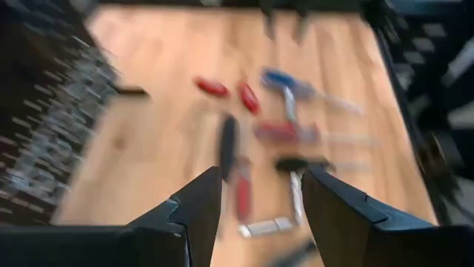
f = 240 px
If the end effector travels 100 mm straight along where it's pointed, does it stop short of the black-handled screwdriver at <228, 144>? Yes.
left/right distance from the fingertips to the black-handled screwdriver at <228, 144>
(in mm) 28 mm left to line up with the black-handled screwdriver at <228, 144>.
